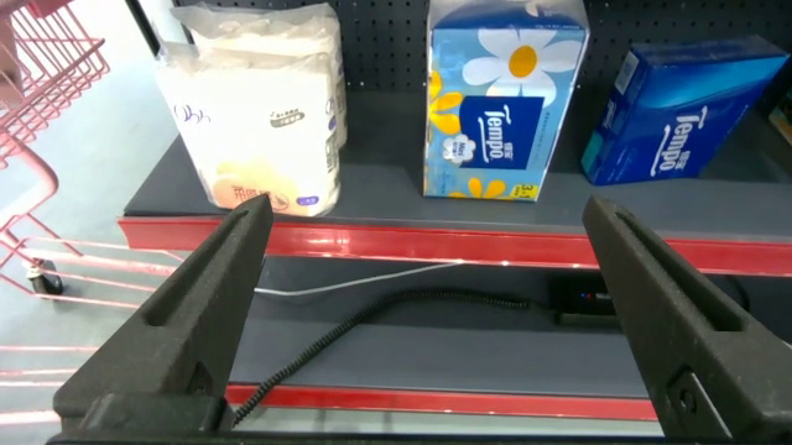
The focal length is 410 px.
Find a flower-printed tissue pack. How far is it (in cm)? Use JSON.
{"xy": [507, 43], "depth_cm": 34.9}
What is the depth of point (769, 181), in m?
0.507
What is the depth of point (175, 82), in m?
0.380
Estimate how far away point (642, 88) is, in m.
0.405
